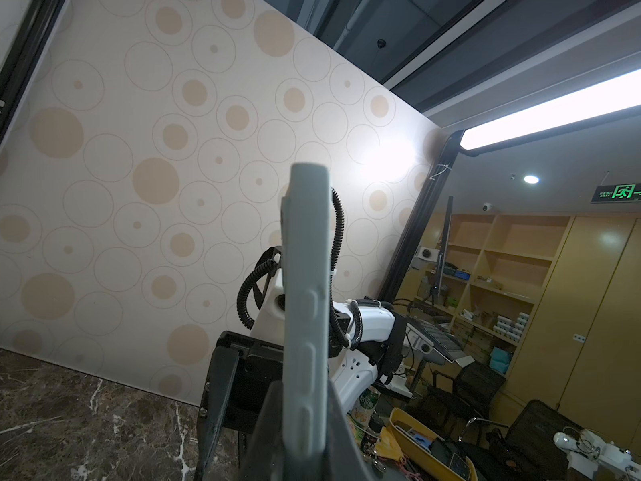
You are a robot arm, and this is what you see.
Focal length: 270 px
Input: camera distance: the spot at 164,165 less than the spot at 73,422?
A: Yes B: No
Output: B
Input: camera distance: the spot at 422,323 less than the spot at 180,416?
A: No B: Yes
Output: A
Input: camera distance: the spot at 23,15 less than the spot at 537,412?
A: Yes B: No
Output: A
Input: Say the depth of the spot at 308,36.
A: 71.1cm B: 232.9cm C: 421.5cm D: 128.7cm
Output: A
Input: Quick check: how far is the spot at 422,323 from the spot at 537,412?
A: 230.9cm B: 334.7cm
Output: A
